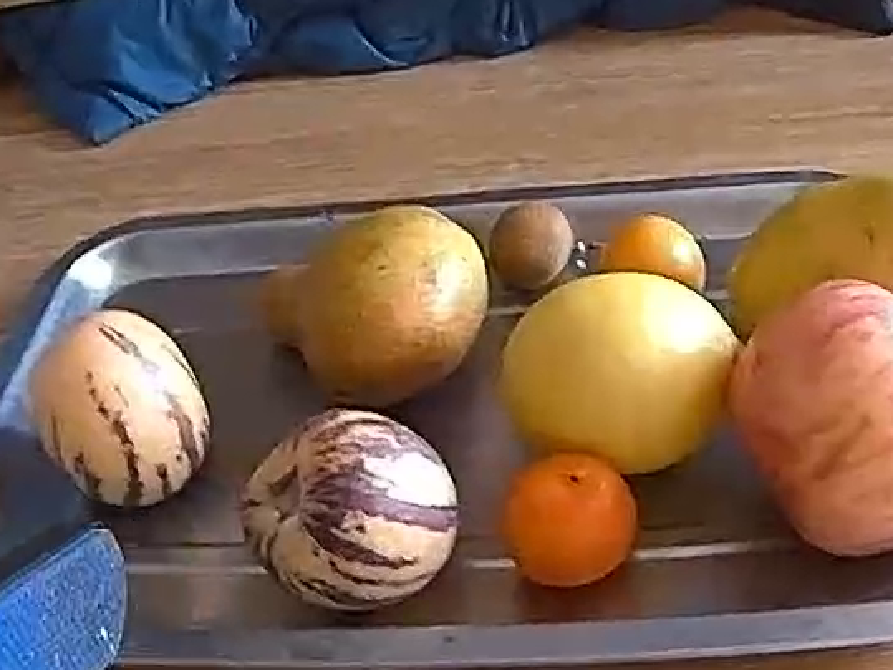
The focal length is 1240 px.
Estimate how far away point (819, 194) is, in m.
0.341
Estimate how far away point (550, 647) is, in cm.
26.9
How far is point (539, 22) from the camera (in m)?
0.560
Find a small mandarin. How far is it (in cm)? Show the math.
Pixel: (570, 519)
Endpoints: (501, 522), (638, 522)
Apparent size = 638 - 501 = 137 px
True size ≈ 3.3 cm
Distance from the camera = focal length × true size / apparent size = 1240 × 3.3 / 137 = 29.9 cm
